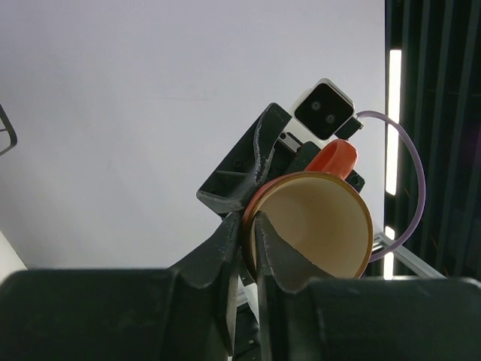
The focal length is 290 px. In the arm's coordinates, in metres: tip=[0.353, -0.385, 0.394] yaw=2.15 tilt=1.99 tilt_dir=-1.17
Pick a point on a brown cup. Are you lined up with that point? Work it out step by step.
Brown cup: at (318, 213)
Where the gripper would land if lowered vertically: (246, 218)
Gap right in the image ≈ 0.011 m
Gap up in the image ≈ 0.006 m
Image right, in the arm's axes = (cos(yaw), sin(yaw)) = (cos(2.15), sin(2.15)) = (-0.547, 0.837)
Image up, in the arm's axes = (-sin(yaw), cos(yaw)) = (-0.837, -0.547)
Move = gap right × image right + gap up × image up = 0.011 × (-0.547, 0.837) + 0.006 × (-0.837, -0.547) = (-0.011, 0.006) m
Target = tip + move = (0.353, -0.385) + (-0.011, 0.006) = (0.342, -0.379) m
Distance to move = √((-0.011)² + 0.006²) = 0.013 m
Lined up (within 0.02 m)? 0.013 < 0.02, so yes
